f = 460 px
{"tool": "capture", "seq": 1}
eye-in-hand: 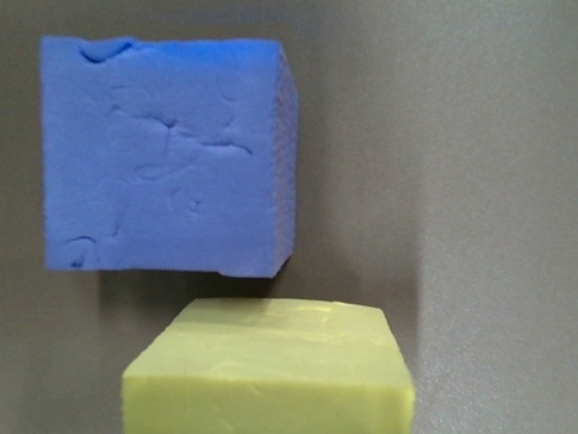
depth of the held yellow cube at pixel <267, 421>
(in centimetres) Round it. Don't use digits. Ten centimetres.
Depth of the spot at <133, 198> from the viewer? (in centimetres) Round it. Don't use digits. Twelve centimetres.
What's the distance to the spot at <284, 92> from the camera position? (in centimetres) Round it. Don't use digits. Thirteen centimetres.
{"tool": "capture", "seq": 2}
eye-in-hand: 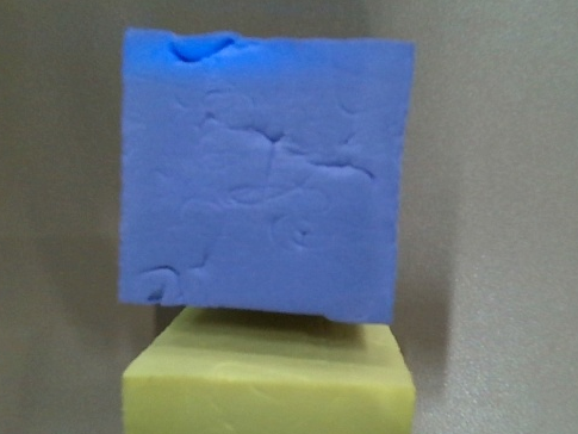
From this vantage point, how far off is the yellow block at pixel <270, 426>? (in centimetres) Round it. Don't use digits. Ten centimetres.
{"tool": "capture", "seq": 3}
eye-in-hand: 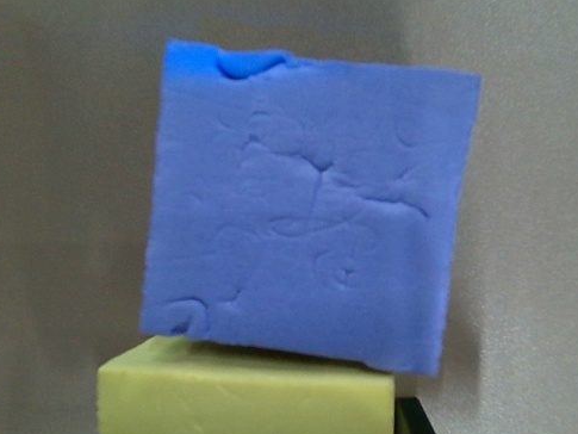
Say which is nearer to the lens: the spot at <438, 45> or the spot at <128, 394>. The spot at <128, 394>.
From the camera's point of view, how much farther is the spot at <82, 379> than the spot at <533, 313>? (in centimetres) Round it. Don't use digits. Two centimetres.
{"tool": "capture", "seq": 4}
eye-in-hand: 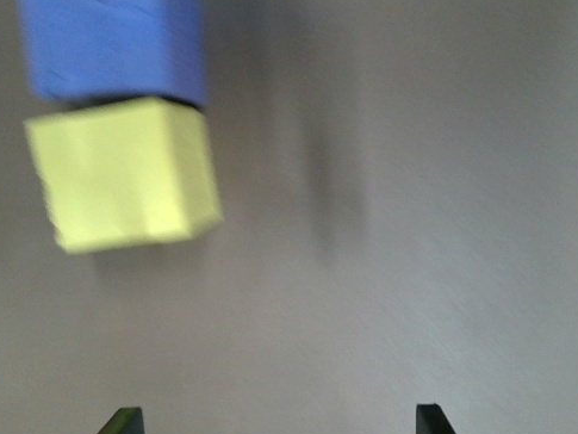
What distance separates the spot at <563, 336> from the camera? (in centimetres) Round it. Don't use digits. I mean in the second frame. Fourteen centimetres.
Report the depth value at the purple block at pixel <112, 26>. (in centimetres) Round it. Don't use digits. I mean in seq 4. Twenty centimetres.
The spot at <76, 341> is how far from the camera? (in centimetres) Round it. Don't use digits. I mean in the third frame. Sixteen centimetres.
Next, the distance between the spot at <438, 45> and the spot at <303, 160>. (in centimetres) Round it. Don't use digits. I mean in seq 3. Eight centimetres.
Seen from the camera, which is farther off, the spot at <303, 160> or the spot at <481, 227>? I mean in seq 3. The spot at <481, 227>.
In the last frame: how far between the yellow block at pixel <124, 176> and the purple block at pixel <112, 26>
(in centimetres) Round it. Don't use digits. Six centimetres.
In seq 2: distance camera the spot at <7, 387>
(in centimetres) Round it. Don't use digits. Eighteen centimetres.
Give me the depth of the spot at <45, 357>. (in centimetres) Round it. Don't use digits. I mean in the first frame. Nineteen centimetres.
